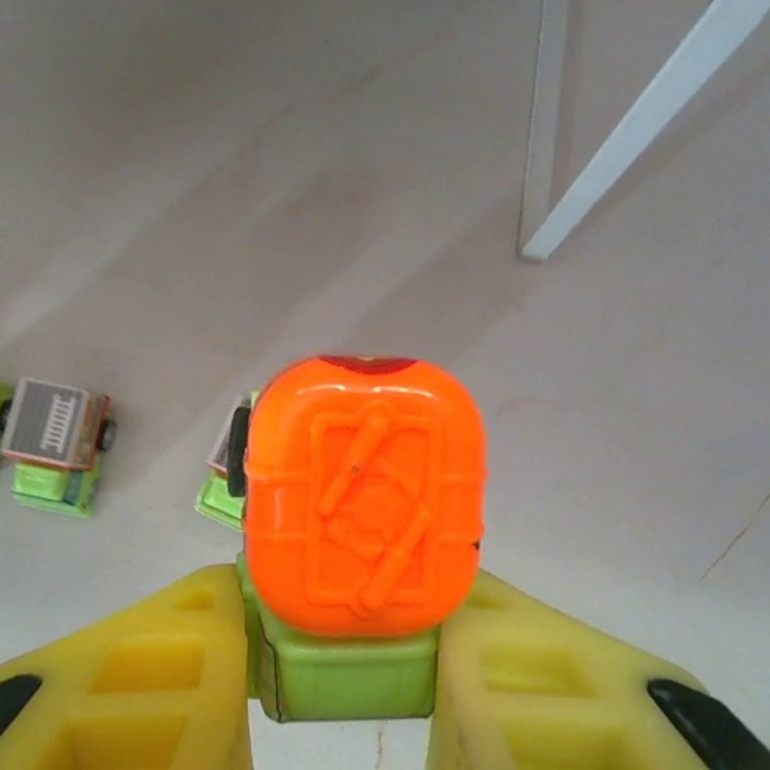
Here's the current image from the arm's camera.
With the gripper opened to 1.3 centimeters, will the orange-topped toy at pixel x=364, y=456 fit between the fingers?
no
